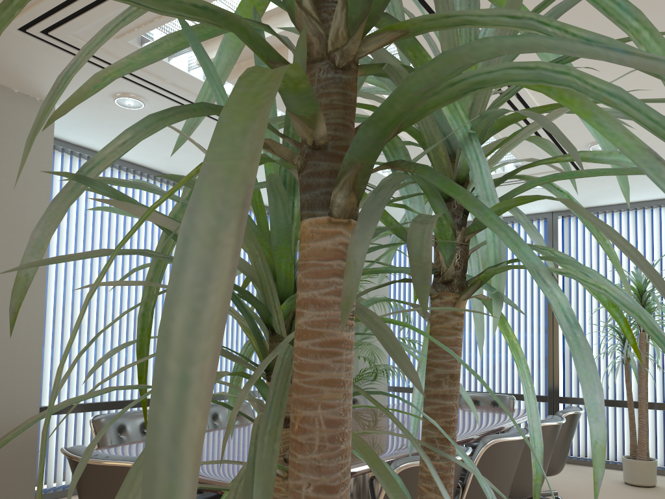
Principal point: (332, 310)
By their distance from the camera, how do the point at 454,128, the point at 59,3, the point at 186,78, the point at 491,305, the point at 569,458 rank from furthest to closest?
the point at 569,458 > the point at 186,78 > the point at 59,3 > the point at 491,305 > the point at 454,128

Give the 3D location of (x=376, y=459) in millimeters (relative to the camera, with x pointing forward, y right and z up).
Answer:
(463, 36, -121)

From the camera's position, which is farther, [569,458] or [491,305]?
[569,458]

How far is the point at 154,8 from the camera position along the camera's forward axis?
42 cm

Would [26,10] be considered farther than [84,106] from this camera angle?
No

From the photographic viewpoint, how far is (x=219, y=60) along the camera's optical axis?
0.70 meters

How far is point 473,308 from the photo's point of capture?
0.85m

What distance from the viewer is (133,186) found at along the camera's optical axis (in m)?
0.57

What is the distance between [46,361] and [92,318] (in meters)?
0.56

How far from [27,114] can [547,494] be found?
504 cm

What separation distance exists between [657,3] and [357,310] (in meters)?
3.24

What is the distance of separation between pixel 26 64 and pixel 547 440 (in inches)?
162

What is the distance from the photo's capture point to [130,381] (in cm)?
556

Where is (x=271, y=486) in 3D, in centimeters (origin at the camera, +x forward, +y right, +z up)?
(38, -4, -12)

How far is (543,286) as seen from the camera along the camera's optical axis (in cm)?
53

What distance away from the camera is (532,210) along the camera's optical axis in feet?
23.0

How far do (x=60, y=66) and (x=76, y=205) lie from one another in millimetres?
1743

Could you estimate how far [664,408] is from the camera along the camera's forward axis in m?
6.27

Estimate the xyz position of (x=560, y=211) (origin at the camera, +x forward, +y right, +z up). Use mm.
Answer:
(7007, 2785, 1210)

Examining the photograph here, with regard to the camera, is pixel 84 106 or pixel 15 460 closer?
pixel 15 460

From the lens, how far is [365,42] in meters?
0.44

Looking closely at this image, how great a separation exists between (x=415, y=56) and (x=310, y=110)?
194 mm

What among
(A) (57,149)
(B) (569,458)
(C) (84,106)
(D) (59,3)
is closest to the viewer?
(D) (59,3)
